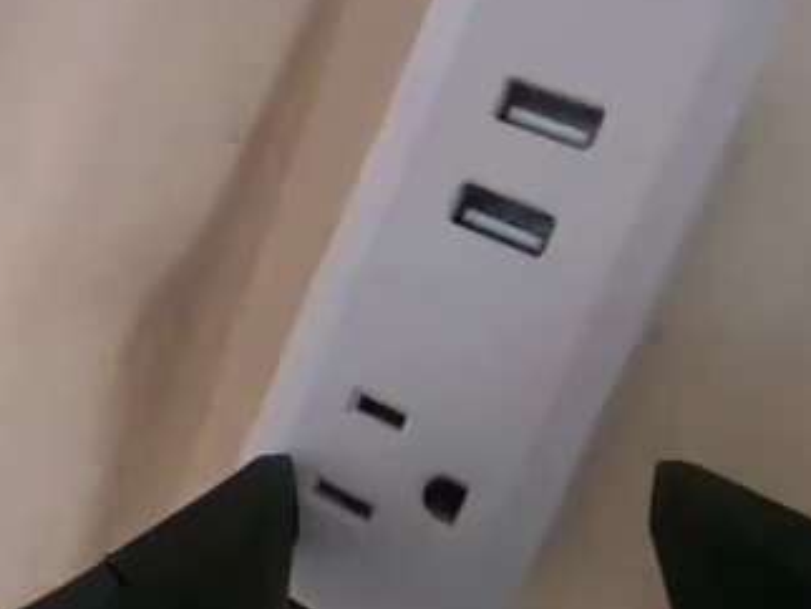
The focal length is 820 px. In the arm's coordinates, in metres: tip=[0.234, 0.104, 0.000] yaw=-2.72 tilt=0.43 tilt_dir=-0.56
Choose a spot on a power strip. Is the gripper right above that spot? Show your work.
Power strip: at (527, 280)
Spot straight below the gripper: (482, 504)
Offset right in the picture ~ 0.007 m
Offset up in the picture ~ 0.029 m
Picture right, in the arm's axes = (cos(yaw), sin(yaw)) = (cos(-2.72), sin(-2.72)) = (-0.912, -0.409)
Picture up, in the arm's axes = (-sin(yaw), cos(yaw)) = (0.409, -0.912)
Move = offset right * picture right + offset up * picture up = 0.007 * (-0.912, -0.409) + 0.029 * (0.409, -0.912) = (0.005, -0.029) m
New position = tip + move = (0.234, 0.104) + (0.005, -0.029) = (0.239, 0.075) m
Length of the move = sqrt(0.005**2 + (-0.029)**2) = 0.029 m
Lined up (within 0.02 m)? 0.029 >= 0.02, so no
